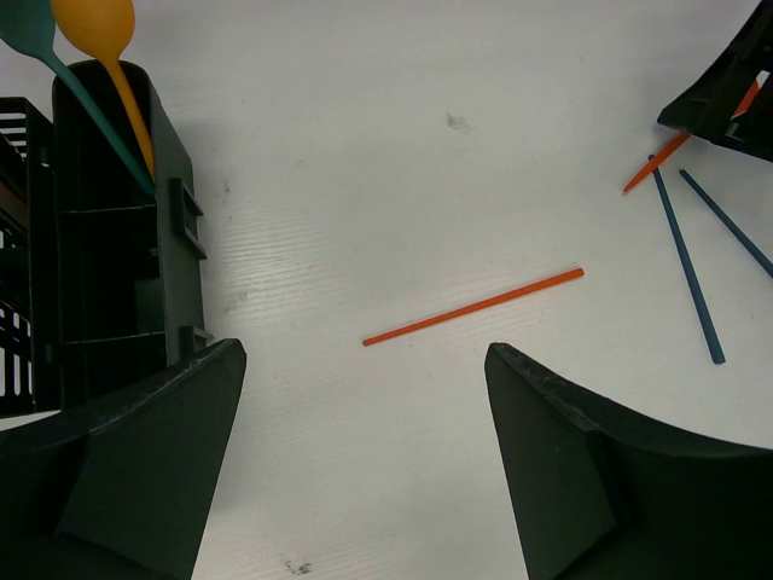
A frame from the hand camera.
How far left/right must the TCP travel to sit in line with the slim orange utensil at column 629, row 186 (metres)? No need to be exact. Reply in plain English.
0.21 m to the right to line up with the slim orange utensil at column 629, row 186.
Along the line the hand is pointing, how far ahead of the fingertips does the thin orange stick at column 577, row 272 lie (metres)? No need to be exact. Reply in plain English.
Around 0.17 m to go.
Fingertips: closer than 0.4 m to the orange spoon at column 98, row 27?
yes
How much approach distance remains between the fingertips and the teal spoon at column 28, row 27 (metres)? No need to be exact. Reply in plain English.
Approximately 0.16 m.
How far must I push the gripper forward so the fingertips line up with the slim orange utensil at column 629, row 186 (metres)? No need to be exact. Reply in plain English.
Around 0.24 m forward.
